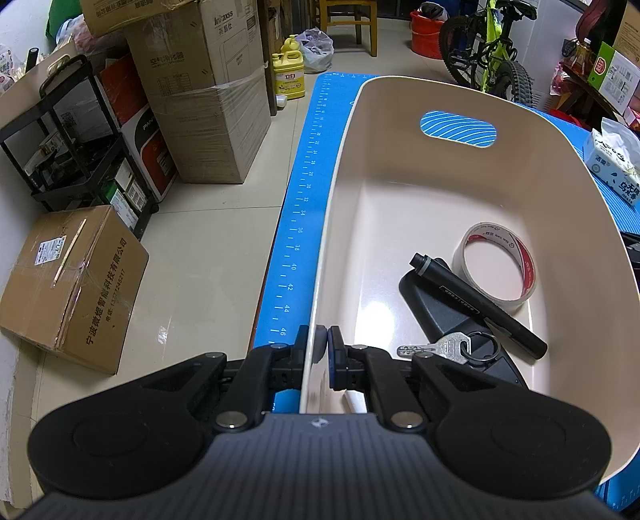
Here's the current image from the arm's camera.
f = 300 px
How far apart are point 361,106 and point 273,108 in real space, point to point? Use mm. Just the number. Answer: 1108
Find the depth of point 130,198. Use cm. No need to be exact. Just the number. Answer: 78
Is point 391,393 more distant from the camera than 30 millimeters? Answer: yes
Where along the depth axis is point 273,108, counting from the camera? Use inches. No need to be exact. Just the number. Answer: 45
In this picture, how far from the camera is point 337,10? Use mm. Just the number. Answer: 1619
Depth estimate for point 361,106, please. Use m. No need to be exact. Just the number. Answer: 0.21
